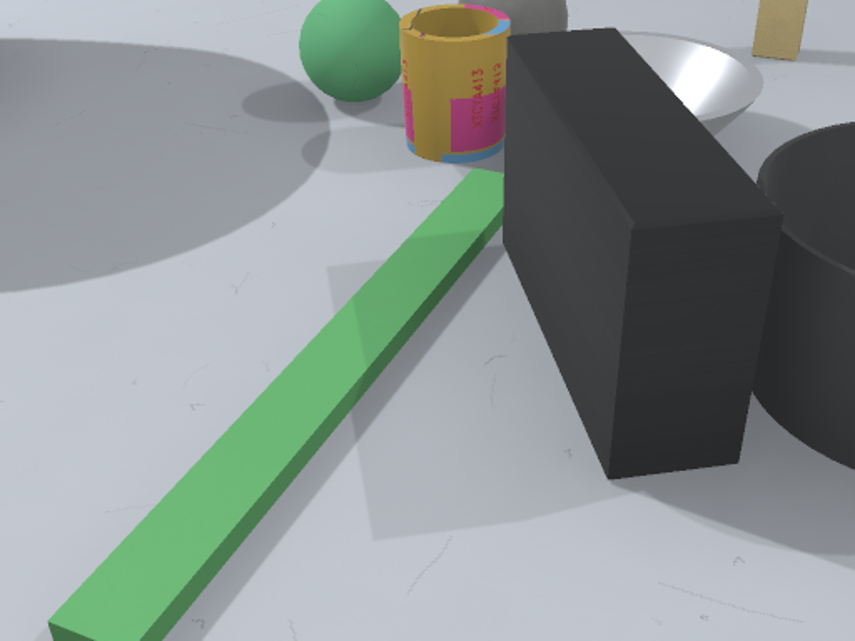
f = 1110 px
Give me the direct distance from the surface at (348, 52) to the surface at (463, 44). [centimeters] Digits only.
6
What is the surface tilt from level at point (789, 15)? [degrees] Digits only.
90
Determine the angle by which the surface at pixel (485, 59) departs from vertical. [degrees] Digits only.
1
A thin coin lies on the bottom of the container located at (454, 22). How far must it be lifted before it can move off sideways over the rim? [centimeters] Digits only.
4
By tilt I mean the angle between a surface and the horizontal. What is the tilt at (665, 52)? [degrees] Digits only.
54
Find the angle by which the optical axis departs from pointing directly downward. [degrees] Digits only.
56
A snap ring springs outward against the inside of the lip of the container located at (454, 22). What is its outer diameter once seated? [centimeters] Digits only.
3
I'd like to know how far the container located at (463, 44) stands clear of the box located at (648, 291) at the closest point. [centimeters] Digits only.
5
